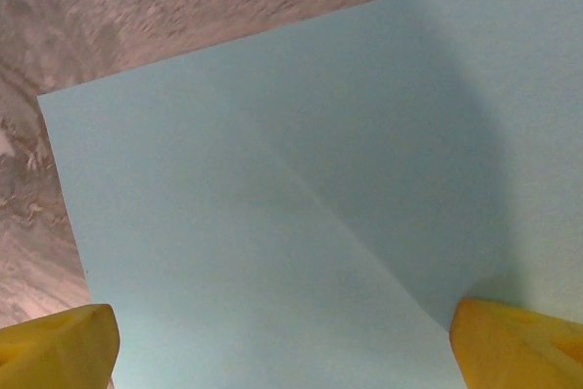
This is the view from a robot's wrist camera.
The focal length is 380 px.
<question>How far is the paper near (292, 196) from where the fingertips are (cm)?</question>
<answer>Roughly 3.4 centimetres.</answer>
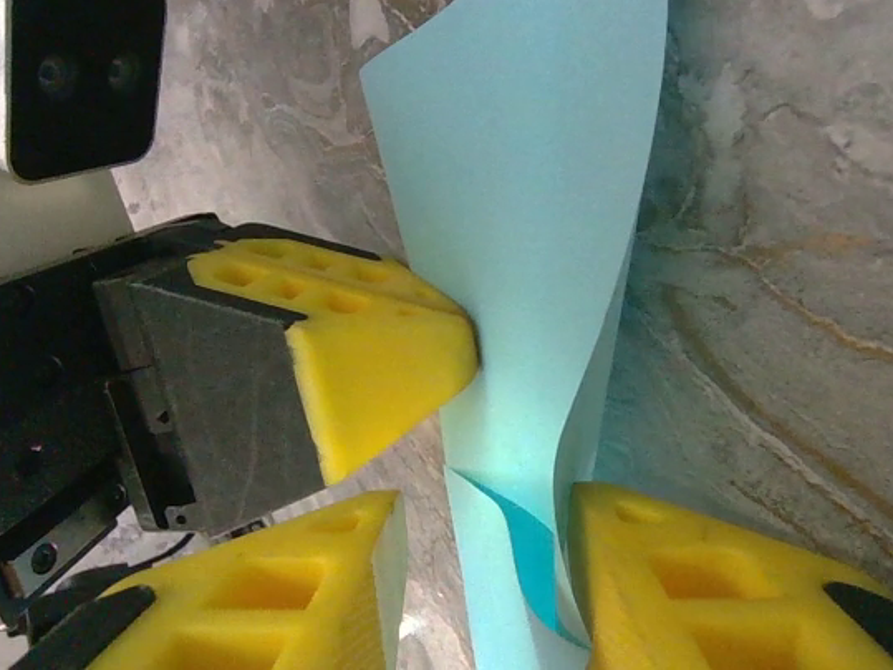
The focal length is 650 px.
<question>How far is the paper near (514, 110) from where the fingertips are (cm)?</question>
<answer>Roughly 6.7 centimetres.</answer>
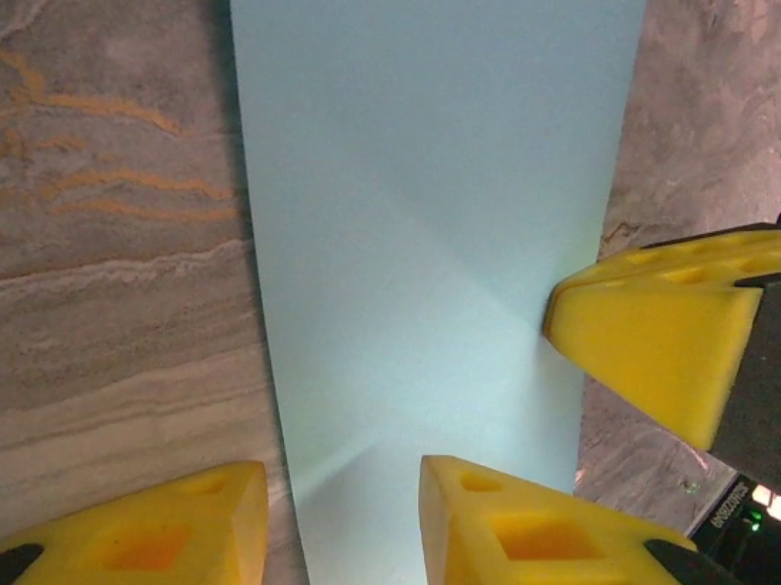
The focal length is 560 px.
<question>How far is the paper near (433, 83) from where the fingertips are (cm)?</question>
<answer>Roughly 6.9 centimetres.</answer>
